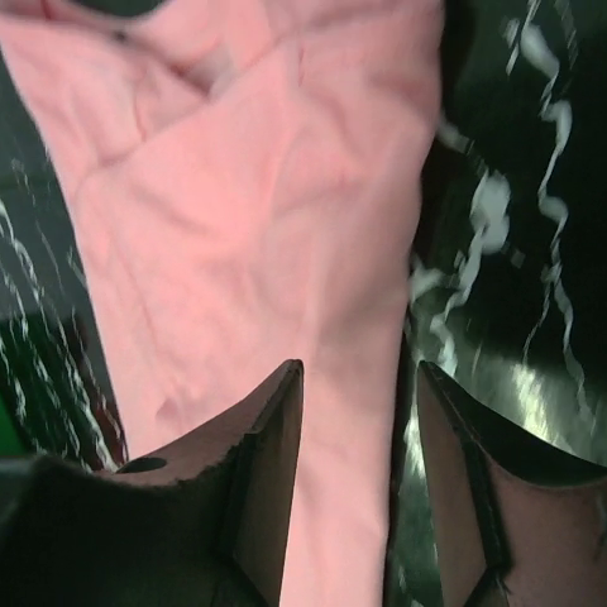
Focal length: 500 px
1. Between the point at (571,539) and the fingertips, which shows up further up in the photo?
the fingertips
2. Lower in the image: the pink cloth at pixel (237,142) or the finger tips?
the finger tips
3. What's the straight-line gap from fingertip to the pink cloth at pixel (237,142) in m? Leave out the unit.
0.100
